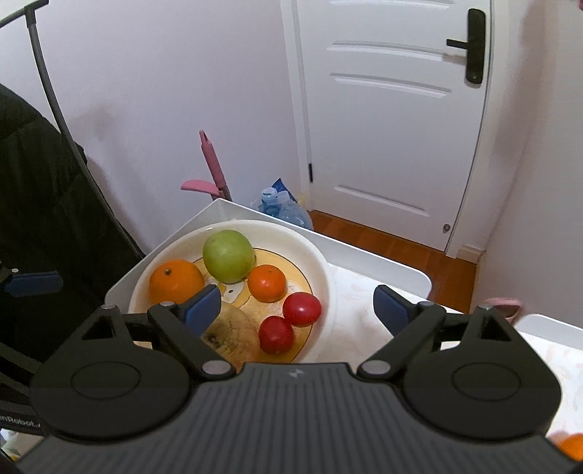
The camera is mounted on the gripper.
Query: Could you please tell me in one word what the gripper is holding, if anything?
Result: Nothing
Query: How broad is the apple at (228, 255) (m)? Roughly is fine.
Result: Around 0.05 metres, I'd say.
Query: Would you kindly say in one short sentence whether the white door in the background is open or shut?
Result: The white door is shut.
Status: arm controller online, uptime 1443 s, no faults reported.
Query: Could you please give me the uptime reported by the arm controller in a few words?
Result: 1443 s
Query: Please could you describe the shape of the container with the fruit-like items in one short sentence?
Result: The container is round.
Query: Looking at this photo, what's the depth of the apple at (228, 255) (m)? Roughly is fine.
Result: That's 0.25 metres.
